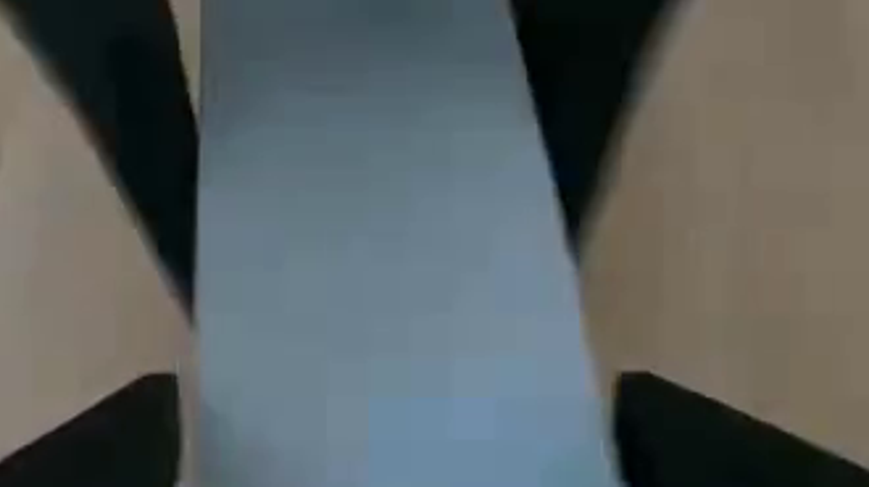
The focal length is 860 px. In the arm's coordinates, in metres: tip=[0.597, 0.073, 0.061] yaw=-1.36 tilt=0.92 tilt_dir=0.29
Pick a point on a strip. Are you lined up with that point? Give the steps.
Strip: pixel (367, 338)
Where the gripper would land, going straight down: (411, 430)
Offset right in the image ≈ -0.005 m
Offset up in the image ≈ 0.011 m
Image right, in the arm's axes = (cos(yaw), sin(yaw)) = (cos(-1.36), sin(-1.36)) = (0.209, -0.978)
Image up, in the arm's axes = (-sin(yaw), cos(yaw)) = (0.978, 0.209)
Move = offset right × image right + offset up × image up = -0.005 × (0.209, -0.978) + 0.011 × (0.978, 0.209) = (0.010, 0.007) m
Target = tip + move = (0.597, 0.073) + (0.010, 0.007) = (0.607, 0.080) m
Length of the move = √(0.010² + 0.007²) = 0.012 m
Lined up (within 0.02 m)? 0.012 < 0.02, so yes
